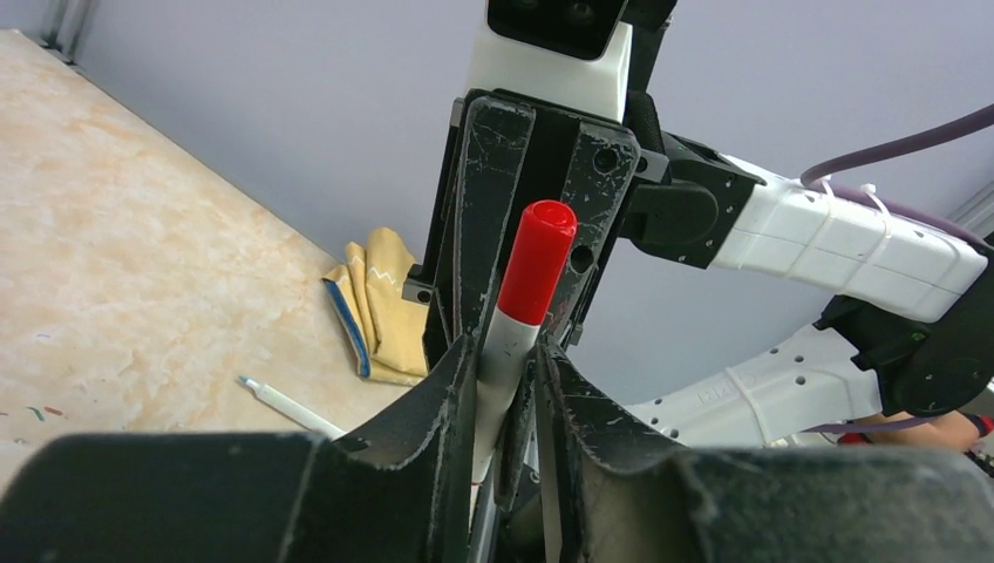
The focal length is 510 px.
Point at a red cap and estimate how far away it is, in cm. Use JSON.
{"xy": [546, 229], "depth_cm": 11.8}
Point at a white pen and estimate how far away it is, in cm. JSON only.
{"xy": [284, 405], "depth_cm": 42.5}
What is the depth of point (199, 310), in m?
0.448
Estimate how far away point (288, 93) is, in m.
0.651
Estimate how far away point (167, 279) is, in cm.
44.9
